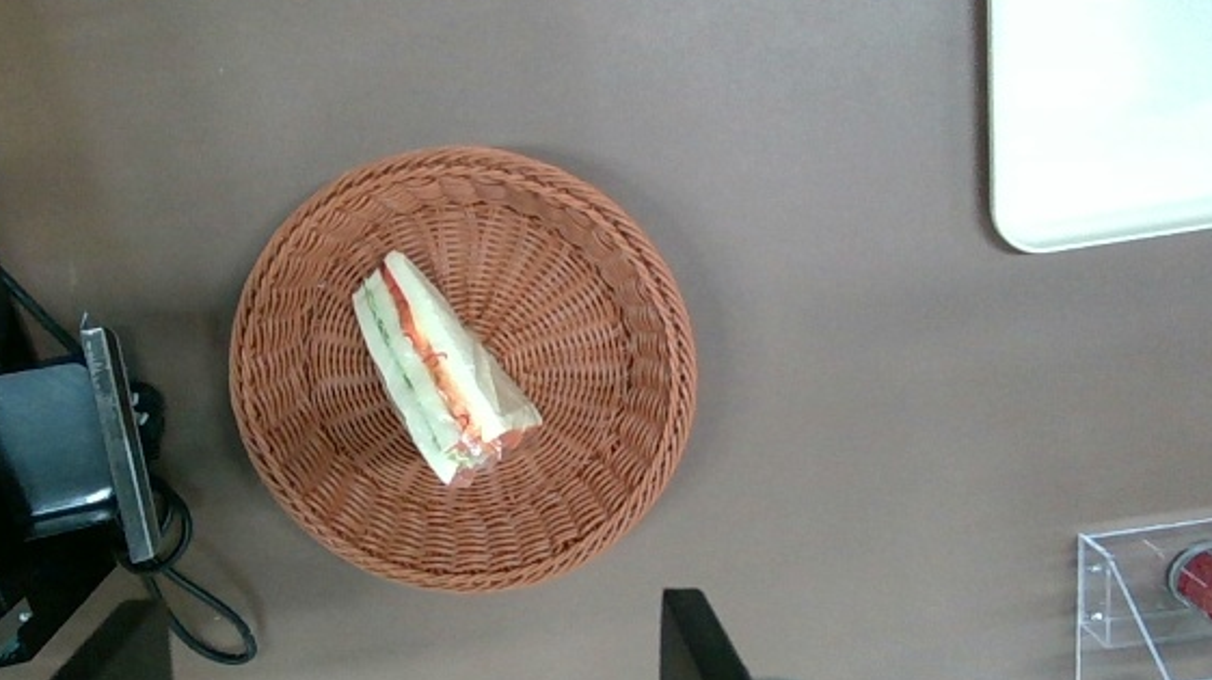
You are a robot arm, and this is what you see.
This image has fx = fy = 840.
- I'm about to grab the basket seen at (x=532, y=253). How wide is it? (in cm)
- approx. 28.8 cm
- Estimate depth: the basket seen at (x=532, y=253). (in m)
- approx. 0.545 m
